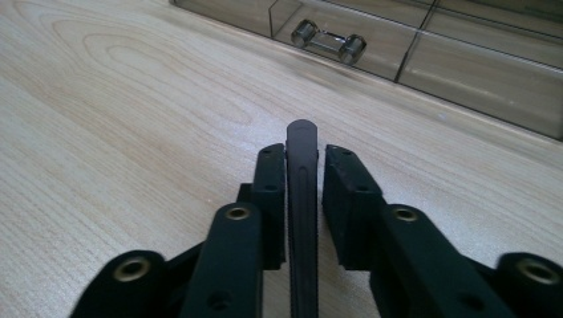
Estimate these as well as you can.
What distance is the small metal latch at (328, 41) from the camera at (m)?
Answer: Roughly 0.135 m.
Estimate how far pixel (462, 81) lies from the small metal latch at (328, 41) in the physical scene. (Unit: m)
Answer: Roughly 0.069 m.
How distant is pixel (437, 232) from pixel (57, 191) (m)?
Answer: Roughly 0.140 m.
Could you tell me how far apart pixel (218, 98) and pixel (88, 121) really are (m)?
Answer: Roughly 0.064 m.
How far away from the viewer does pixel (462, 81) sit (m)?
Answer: Roughly 0.140 m.
